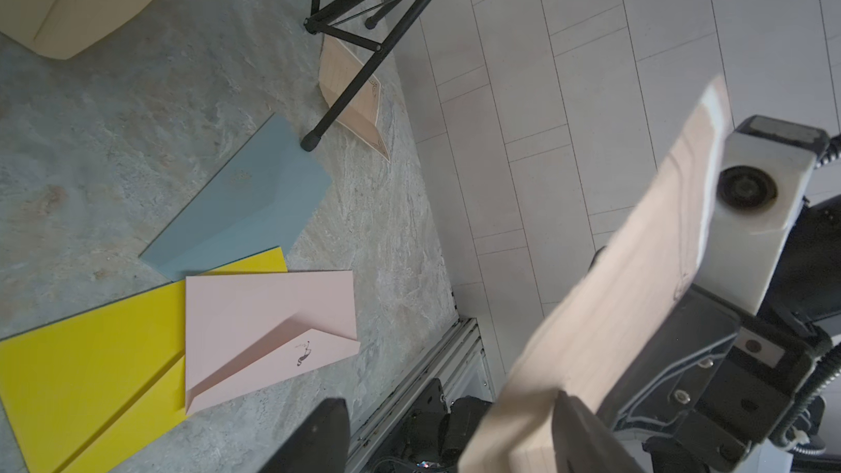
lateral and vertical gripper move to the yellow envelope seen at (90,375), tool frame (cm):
27 left, 13 down
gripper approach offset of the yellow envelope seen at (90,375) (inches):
4
